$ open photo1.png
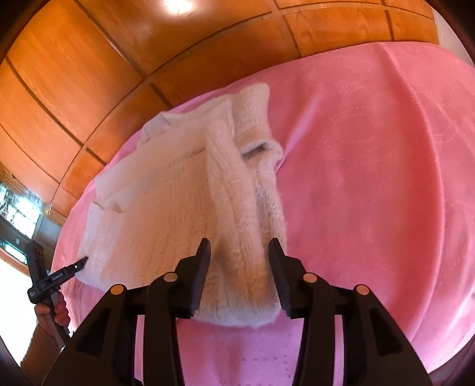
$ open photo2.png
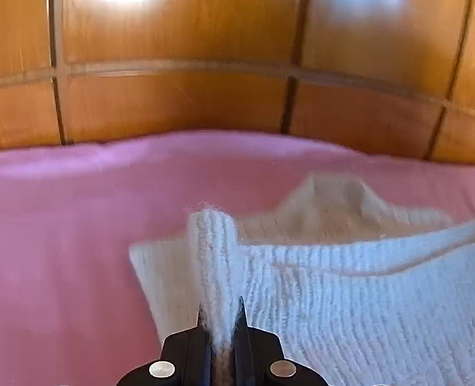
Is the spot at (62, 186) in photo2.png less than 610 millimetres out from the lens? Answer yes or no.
yes
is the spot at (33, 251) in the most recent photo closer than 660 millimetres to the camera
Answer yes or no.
yes
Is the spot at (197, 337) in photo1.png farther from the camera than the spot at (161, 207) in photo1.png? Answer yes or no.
no
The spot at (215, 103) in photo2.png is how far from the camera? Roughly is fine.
approx. 518 millimetres
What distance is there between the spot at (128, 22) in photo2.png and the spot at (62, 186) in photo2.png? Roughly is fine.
approx. 257 millimetres
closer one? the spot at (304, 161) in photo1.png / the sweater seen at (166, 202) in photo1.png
the spot at (304, 161) in photo1.png
